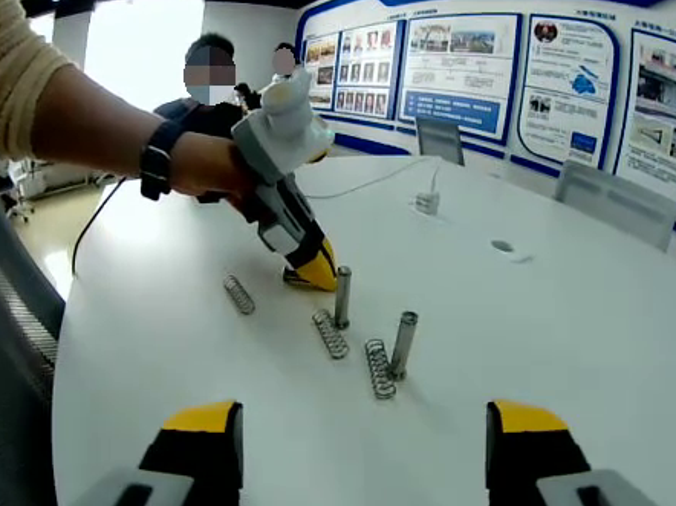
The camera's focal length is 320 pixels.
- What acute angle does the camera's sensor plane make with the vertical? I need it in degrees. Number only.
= 26
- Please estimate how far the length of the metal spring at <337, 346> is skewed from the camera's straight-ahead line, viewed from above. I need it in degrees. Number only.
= 23
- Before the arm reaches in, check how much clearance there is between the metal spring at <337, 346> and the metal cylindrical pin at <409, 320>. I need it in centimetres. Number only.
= 3.8
